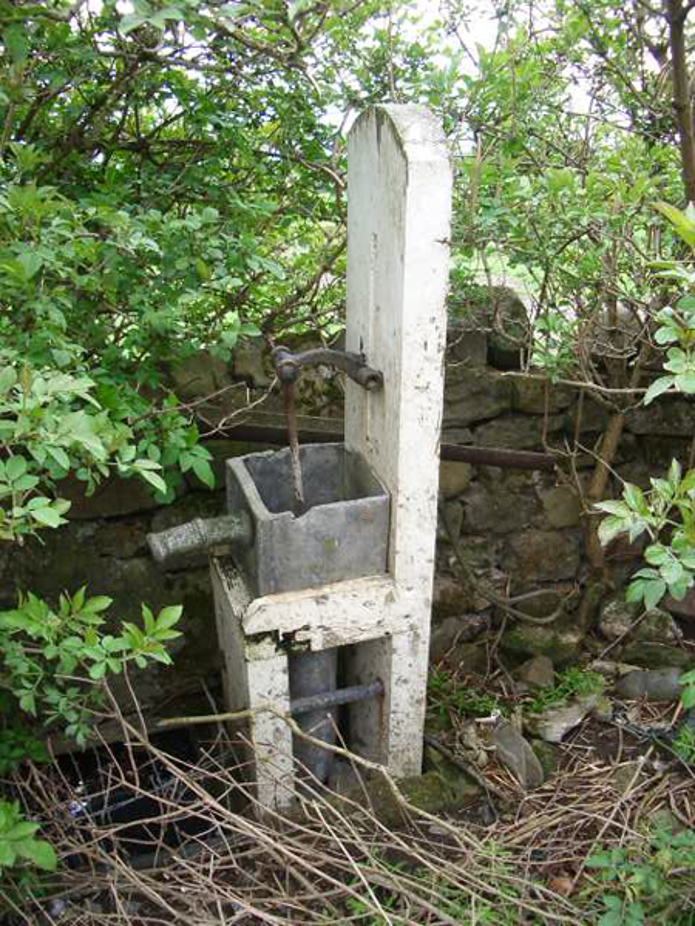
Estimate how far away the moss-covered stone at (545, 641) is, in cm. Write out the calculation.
Endpoints: (501, 638), (580, 647)
True size ≈ 22.8 cm
Size in the image = √((580 - 501)² + (647 - 638)²) = 80 px
Focal length ≈ 940 px
Depth = focal length · true size / size in the image = 940 · 22.8 / 80 = 267.9 cm
